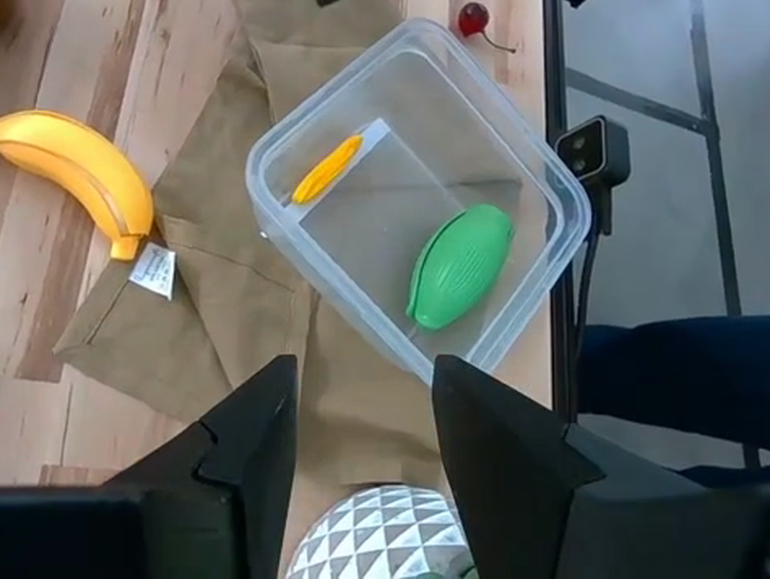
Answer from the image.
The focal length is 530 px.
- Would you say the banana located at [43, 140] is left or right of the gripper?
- Left
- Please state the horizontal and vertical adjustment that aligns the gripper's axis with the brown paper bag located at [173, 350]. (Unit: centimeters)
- Left by 9.6 cm / down by 7.5 cm
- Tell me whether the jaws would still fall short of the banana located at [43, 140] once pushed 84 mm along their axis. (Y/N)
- Y
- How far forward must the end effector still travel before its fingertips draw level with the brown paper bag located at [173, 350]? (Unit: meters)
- 0.165 m
